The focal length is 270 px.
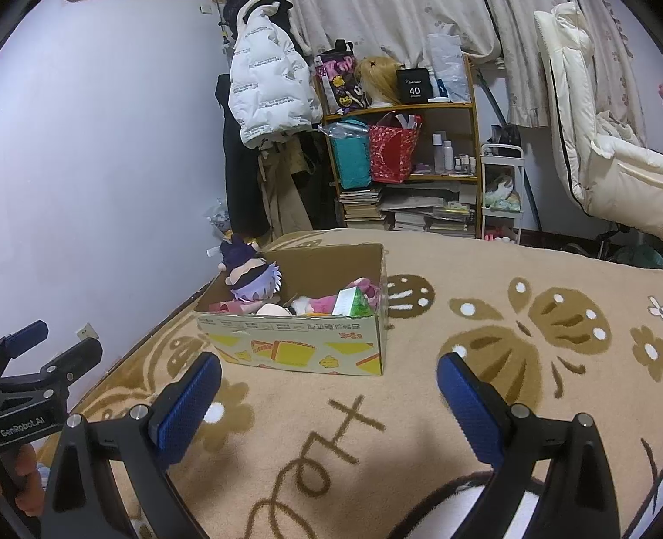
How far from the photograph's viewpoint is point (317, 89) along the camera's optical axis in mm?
1018

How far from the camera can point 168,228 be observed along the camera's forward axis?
1.128 m

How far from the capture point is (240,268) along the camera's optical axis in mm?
397

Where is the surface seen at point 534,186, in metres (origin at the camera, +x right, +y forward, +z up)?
(1.056, 1.057, 0.441)

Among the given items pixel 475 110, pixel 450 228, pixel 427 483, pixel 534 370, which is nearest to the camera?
pixel 427 483

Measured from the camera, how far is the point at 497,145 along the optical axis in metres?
0.854

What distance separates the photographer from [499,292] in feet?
1.287

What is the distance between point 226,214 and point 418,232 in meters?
1.004

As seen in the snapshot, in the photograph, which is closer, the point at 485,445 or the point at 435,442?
the point at 485,445

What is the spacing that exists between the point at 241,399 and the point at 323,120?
117.9 centimetres

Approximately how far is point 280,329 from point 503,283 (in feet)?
1.264

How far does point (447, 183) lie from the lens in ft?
3.682

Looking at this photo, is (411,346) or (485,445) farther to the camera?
(411,346)

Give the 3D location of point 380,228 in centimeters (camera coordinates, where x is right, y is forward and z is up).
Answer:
(24.5, 131.2, 20.1)

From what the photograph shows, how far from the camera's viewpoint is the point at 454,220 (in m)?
1.164

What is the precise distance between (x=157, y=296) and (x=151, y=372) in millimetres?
904

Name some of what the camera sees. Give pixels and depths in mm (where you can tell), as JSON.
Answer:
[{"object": "cardboard box", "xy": [295, 344], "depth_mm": 309}, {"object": "green packet", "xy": [352, 303], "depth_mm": 291}, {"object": "pink plush", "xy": [326, 303]}, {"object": "purple-haired plush doll", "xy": [252, 275], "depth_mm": 396}]

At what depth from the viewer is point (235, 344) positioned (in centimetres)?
34.0
